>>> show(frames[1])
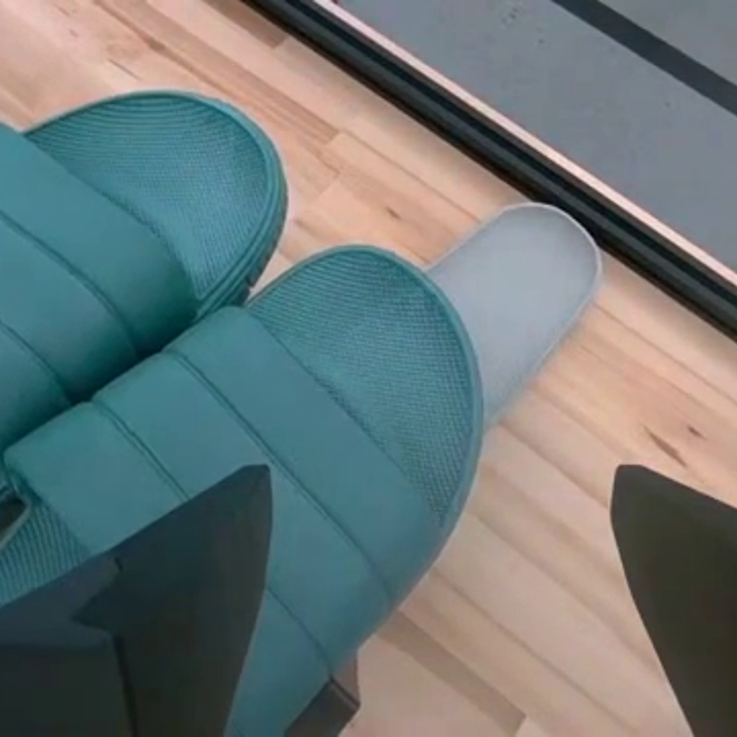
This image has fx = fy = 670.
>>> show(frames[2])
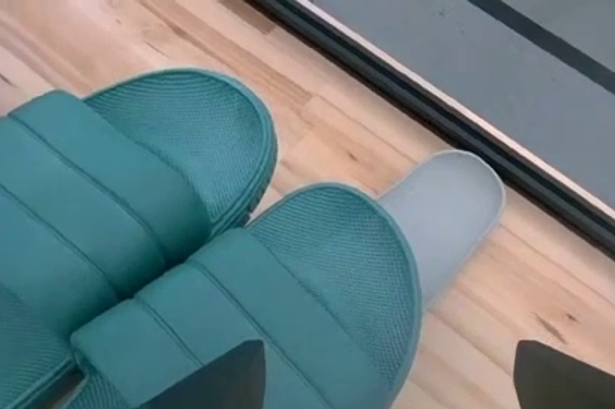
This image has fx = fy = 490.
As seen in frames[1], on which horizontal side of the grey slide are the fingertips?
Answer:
left
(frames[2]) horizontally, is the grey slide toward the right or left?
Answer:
right
